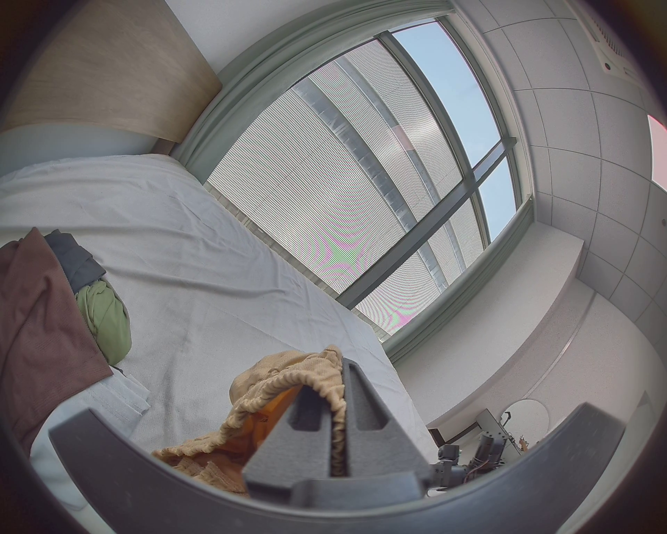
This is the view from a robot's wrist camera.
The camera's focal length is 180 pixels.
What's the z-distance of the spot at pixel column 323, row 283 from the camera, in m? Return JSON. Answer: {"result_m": 1.47}
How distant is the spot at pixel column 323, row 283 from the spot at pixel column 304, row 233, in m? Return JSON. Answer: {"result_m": 0.45}
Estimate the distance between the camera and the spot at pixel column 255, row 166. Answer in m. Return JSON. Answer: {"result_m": 0.96}
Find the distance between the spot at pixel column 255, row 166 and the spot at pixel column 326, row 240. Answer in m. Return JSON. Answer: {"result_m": 0.69}
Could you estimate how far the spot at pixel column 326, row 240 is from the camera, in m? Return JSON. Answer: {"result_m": 1.31}
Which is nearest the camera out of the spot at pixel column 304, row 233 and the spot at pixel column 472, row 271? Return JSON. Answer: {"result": "spot at pixel column 304, row 233"}
